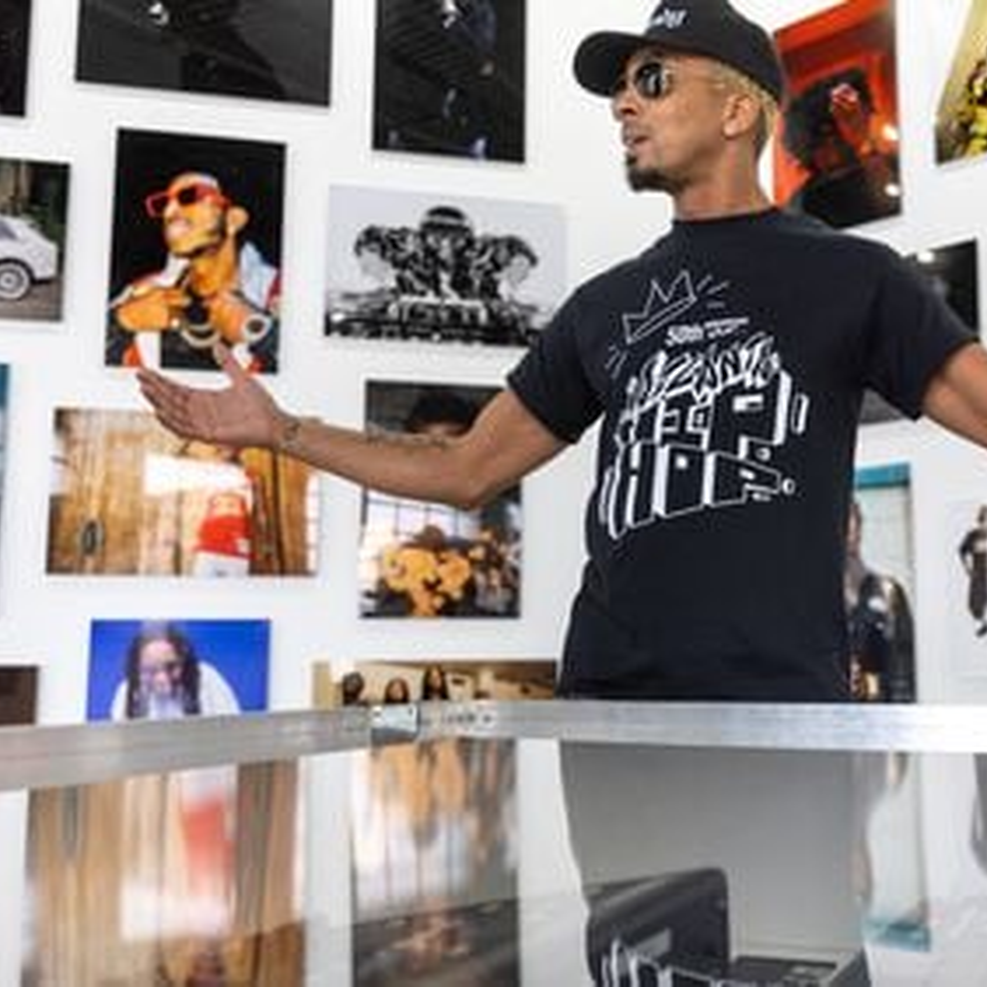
Camera distance of the black and white photograph at <442, 267>? Roughly is fine.
Answer:
about 4.0 m
How far away does the spot at pixel <365, 68> sit from the point where this was shot? Roughly is fine.
Answer:
about 4.1 m
How far is the spot at pixel <390, 337> from where the picture was taken? Roughly is fine.
Answer:
about 4.0 m
The spot at pixel <393, 659> is less than 6 m from camera, true?
Answer:
yes
How far does the spot at pixel <131, 103> lie from the point of view of this shot? Roughly is fine.
Answer:
about 3.9 m
